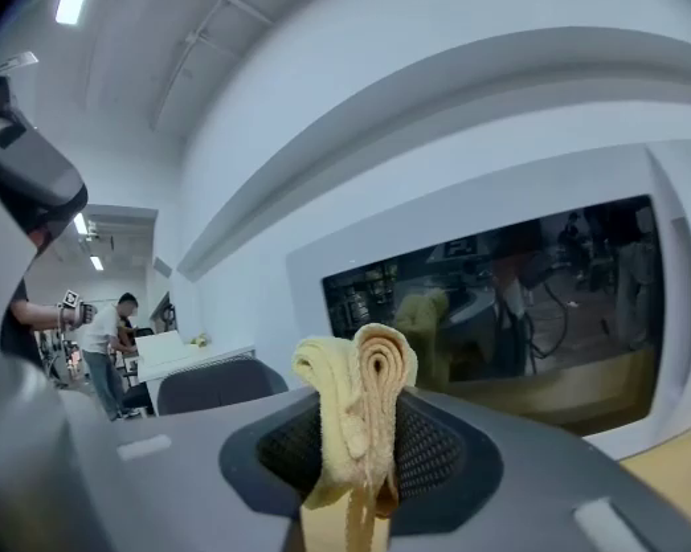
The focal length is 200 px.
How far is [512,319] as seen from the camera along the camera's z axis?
0.101 m

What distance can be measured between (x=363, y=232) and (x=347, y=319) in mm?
75

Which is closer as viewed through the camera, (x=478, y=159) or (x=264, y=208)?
(x=478, y=159)

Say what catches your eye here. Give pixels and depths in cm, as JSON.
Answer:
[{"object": "yellow cloth", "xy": [355, 395], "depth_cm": 7.5}]

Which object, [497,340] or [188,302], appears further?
[188,302]

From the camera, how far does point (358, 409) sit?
75mm

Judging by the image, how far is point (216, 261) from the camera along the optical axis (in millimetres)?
1415

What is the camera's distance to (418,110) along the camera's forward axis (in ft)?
1.742

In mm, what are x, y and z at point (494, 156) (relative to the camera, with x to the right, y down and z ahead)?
(391, -331, 413)

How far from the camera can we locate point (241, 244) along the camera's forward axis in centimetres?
115.7

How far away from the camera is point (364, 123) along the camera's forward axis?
607 millimetres

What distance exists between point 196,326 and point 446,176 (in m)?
2.198

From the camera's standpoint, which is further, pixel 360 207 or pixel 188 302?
pixel 188 302

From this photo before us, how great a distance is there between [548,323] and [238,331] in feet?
4.651

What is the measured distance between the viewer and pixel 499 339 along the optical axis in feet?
0.346

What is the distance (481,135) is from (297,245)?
76.4cm

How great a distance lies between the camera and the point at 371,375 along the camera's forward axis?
7.8 cm

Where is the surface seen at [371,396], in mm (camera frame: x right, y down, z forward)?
(10, 52, 77)
